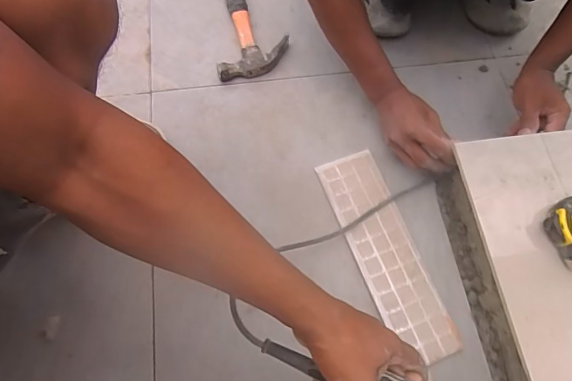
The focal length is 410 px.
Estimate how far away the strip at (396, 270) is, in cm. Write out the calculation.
Edge pixels: (338, 159), (436, 362)
Physical size ≈ 31.9 cm
Size in pixels = √((436 − 338)² + (362 − 159)²) = 225 px
Depth = focal length × physical size / size in pixels = 410 × 31.9 / 225 = 58.1 cm
